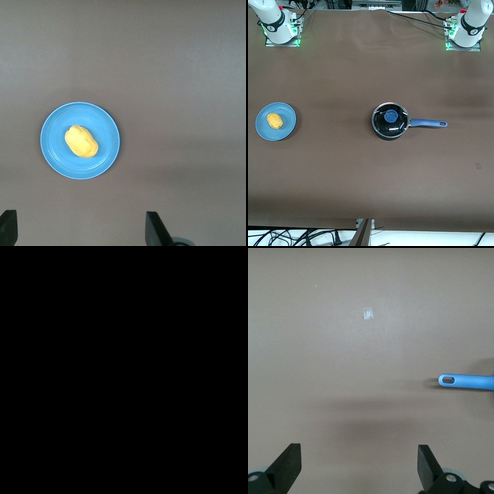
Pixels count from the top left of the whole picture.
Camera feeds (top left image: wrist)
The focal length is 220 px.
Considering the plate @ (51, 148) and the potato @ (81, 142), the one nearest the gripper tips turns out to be the potato.
